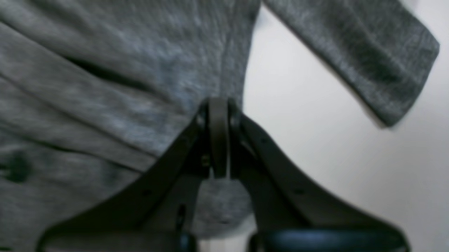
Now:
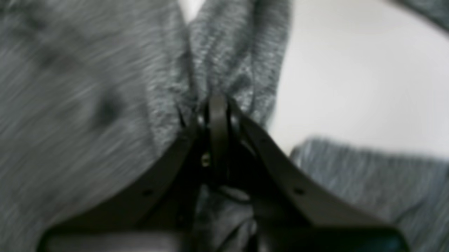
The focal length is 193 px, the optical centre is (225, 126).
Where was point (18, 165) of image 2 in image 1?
out of view
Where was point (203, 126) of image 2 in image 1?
on the gripper
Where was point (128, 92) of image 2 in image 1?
out of view
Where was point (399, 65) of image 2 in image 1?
out of view
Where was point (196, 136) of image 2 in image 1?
on the gripper
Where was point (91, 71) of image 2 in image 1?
out of view
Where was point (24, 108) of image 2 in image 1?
out of view
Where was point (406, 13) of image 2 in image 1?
out of view
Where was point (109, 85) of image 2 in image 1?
out of view
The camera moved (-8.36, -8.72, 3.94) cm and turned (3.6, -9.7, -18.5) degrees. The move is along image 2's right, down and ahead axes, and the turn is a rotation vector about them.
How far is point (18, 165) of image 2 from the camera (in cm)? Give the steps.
In image 1: out of view, so can't triangulate
Depth by eye ≈ 12.7 cm
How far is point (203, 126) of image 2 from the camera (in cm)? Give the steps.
In image 1: it moves with the camera, so can't triangulate
Depth by eye ≈ 9.5 cm
